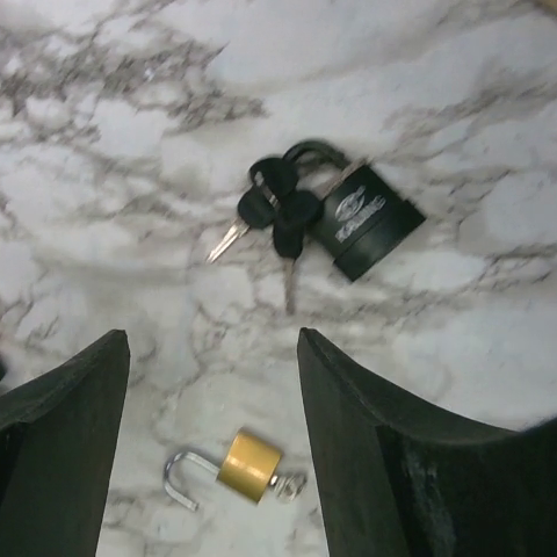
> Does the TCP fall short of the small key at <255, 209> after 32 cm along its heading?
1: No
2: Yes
1: No
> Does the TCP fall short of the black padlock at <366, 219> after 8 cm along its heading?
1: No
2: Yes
2: Yes
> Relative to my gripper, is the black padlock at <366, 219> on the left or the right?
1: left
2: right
2: right
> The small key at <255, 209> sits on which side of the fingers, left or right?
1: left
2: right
2: right
